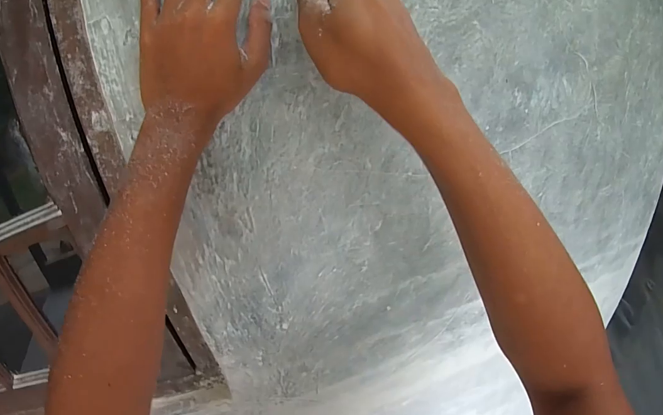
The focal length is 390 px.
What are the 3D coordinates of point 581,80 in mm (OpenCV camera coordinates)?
(327, -178, 413)

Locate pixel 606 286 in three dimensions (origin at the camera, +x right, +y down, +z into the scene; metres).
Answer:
(0.613, 0.155, 0.685)

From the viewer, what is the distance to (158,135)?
253 mm

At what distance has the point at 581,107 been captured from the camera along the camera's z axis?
434 millimetres

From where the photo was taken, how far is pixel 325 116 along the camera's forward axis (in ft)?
1.137

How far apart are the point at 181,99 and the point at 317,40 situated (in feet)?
0.364

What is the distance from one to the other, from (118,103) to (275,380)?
0.402 meters

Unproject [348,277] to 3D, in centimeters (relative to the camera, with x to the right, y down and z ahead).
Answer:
(2.0, 8.0, 44.0)

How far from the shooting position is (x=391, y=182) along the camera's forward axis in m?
0.400

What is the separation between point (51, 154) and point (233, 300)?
0.252 meters

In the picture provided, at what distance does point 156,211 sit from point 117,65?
137 mm

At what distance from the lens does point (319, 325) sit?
464 millimetres

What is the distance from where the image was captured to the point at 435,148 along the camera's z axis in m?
0.210

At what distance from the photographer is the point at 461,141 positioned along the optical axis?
0.683ft

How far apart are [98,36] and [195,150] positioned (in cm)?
13.5

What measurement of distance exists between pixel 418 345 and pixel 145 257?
0.445 m

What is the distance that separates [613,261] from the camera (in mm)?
646

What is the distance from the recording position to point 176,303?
1.388ft
